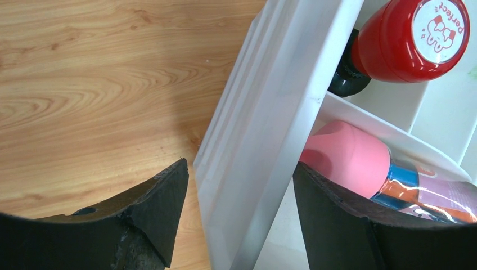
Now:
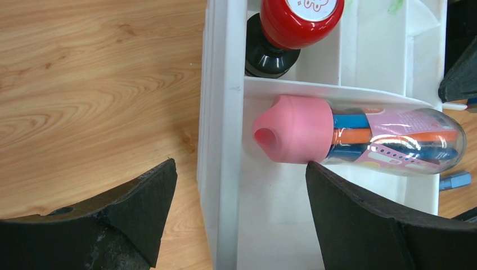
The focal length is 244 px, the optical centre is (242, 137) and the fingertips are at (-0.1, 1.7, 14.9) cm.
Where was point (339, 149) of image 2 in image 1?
[380, 199]
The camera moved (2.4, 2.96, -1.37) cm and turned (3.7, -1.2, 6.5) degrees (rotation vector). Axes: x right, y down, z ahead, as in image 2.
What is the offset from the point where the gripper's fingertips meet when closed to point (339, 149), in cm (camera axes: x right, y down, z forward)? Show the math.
In image 1: (380, 199)
Lens distortion: small
Without the rotation = (380, 199) rotated by (-3.7, 1.2, -6.5) degrees = (396, 200)
Disparity in x = 396 - 339 = 57 px
Pixels from centre = 396 - 242 = 154 px
Depth = (focal length * move right - pixels from centre * move ahead) / disparity = (244 * 2.4 - 154 * (-1.37)) / 57 = (585.6 - (-210.98)) / 57 = 796.58 / 57 = 14.0 cm
Right of the camera = (x - centre x) * depth / focal length = (339 - 242) * 14.0 / 244 = 5.6 cm
Down from the camera = (y - centre y) * depth / focal length = (149 - 137) * 14.0 / 244 = 0.7 cm
From the fingertips = (right, down, depth) - fingertips = (5.6, 0.7, 14.0) - (-0.1, 1.7, 14.9) = (5.7, -1.0, -0.9) cm
If I closed now, would that point be between the fingertips? no
